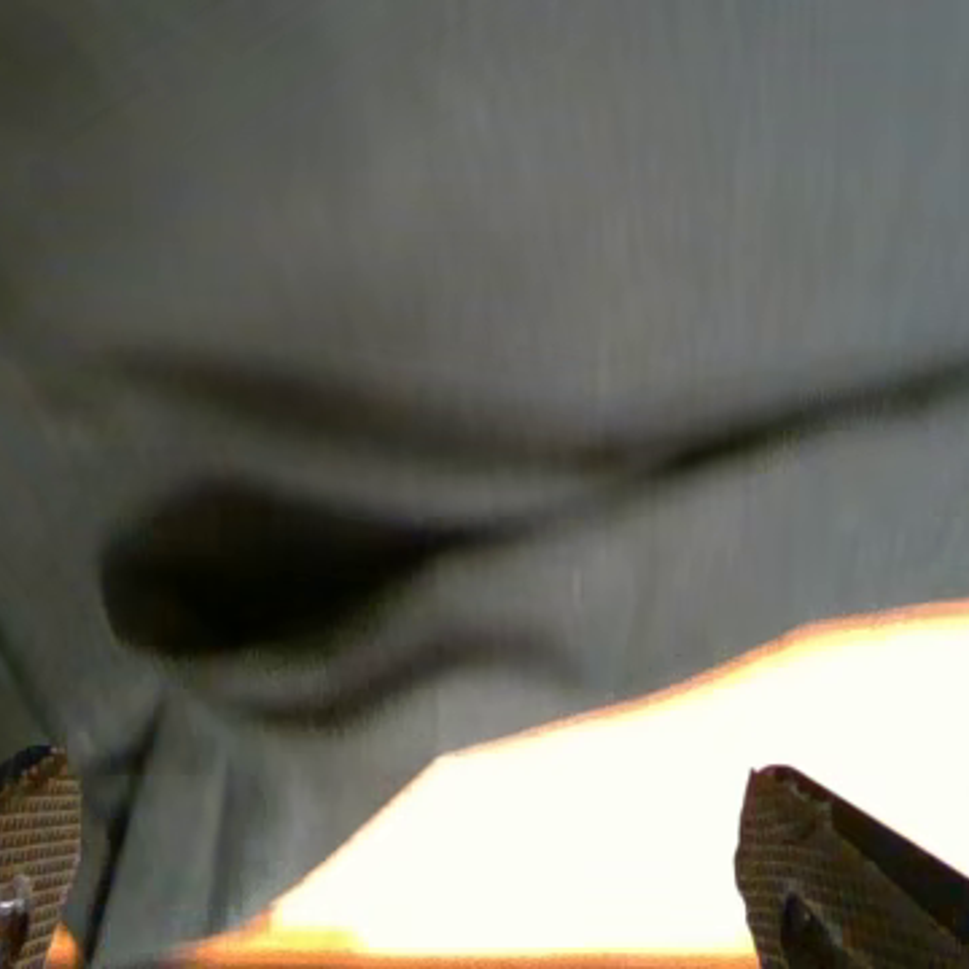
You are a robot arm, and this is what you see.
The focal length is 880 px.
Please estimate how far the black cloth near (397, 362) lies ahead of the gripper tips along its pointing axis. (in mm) ~98 mm
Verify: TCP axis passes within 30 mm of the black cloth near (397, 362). yes
